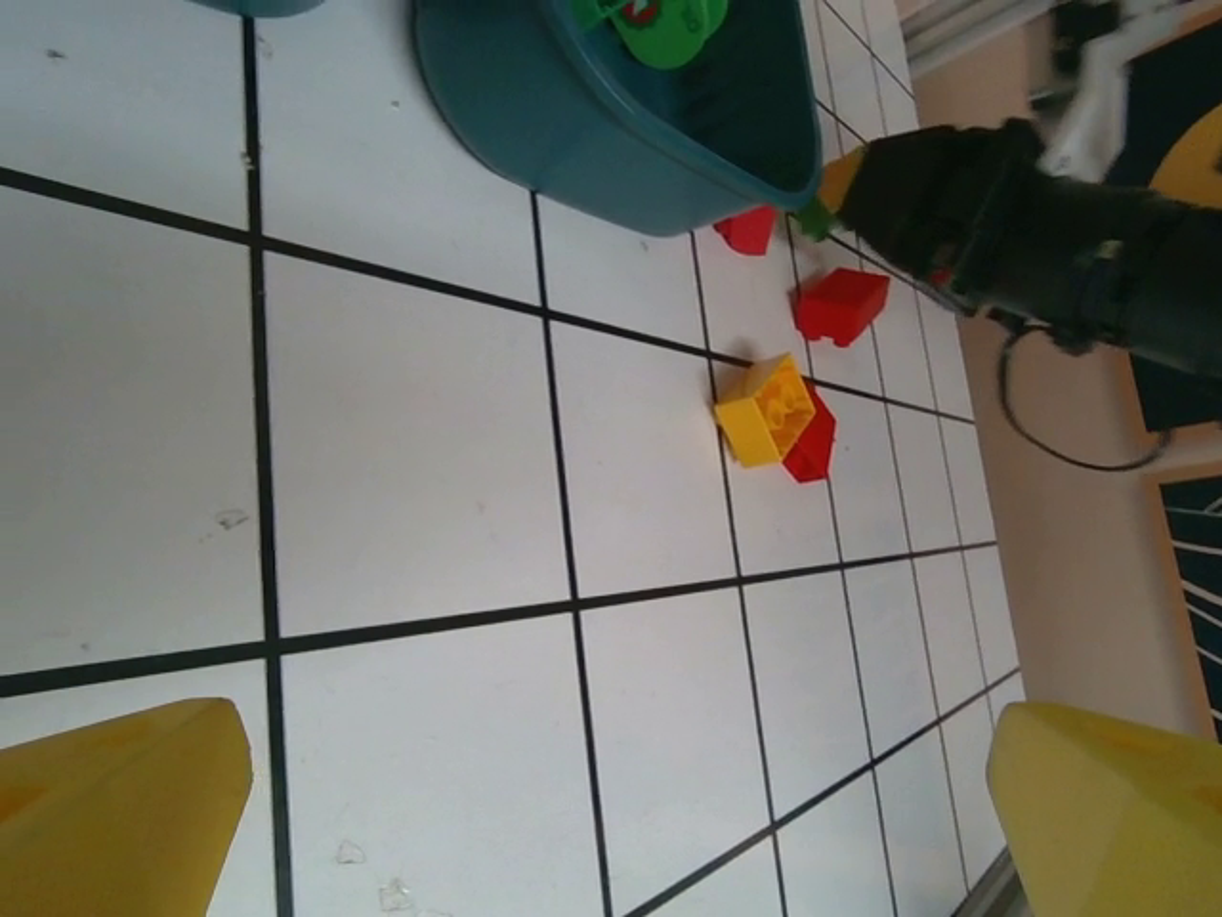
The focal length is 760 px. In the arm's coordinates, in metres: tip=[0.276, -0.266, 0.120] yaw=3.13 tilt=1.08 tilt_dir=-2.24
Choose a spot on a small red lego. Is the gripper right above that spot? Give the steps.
Small red lego: at (837, 306)
Where the gripper would land: (232, 723)
Offset right in the image ~ 0.267 m
Offset up in the image ~ 0.204 m
Image right, in the arm's axes = (cos(yaw), sin(yaw)) = (cos(3.13), sin(3.13)) = (-1.000, 0.012)
Image up, in the arm's axes = (-sin(yaw), cos(yaw)) = (-0.012, -1.000)
Move = offset right * image right + offset up * image up = 0.267 * (-1.000, 0.012) + 0.204 * (-0.012, -1.000) = (-0.269, -0.201) m
Target = tip + move = (0.276, -0.266) + (-0.269, -0.201) = (0.007, -0.467) m
Distance to move = sqrt((-0.269)**2 + (-0.201)**2) = 0.336 m
Lined up (within 0.02 m)? 0.336 >= 0.02, so no
